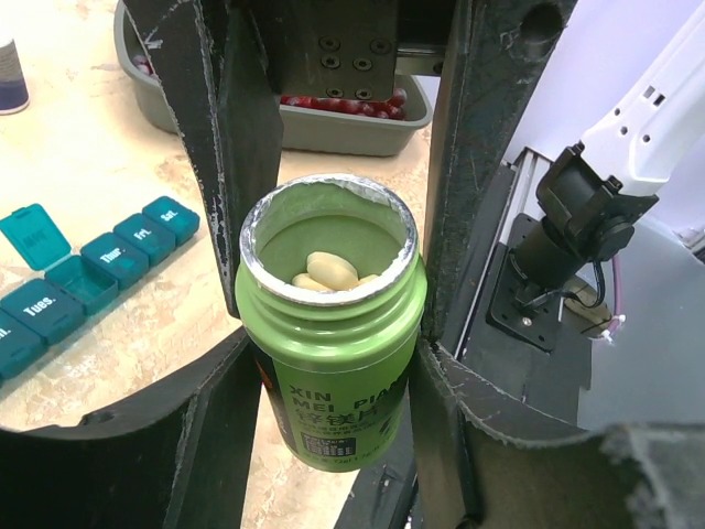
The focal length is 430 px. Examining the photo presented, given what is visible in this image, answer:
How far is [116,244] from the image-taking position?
312 mm

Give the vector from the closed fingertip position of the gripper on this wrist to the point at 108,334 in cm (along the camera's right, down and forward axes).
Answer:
(-16.4, 2.1, 14.4)

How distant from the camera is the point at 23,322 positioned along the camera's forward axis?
25.7cm

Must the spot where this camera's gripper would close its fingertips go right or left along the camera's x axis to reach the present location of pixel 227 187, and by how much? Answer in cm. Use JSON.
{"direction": "left", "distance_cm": 2.4}

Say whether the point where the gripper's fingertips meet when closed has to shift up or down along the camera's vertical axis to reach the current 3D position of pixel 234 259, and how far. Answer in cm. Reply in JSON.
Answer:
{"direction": "up", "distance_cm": 2.7}

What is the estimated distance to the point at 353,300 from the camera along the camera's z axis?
3.46 inches

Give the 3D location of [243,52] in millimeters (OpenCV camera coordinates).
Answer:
(-28, -52, 102)

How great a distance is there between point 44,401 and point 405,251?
0.879 ft

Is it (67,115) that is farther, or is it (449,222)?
(67,115)

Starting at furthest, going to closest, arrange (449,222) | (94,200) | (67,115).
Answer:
1. (67,115)
2. (94,200)
3. (449,222)

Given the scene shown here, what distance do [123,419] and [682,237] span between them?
0.796 metres

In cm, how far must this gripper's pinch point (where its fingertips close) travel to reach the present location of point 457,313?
28.7

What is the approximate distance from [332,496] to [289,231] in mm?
222

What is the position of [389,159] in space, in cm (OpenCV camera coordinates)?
(3.8, -13.8, 54.5)

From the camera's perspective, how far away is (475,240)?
1.658ft

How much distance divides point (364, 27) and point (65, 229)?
1.050ft

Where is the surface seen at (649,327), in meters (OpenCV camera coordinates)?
(0.330, 0.068, 0.484)

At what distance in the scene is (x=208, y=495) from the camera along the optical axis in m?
0.090

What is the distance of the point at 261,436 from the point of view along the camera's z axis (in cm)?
28.3

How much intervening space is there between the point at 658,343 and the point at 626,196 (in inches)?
8.61

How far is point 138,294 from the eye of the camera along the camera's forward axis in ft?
1.044

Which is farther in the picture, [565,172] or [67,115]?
[67,115]

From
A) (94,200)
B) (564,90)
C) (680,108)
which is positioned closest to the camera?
(680,108)

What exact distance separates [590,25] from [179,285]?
59.8cm

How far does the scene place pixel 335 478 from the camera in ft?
0.921

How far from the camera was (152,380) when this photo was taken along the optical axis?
0.927 ft

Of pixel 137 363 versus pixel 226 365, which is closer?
pixel 226 365
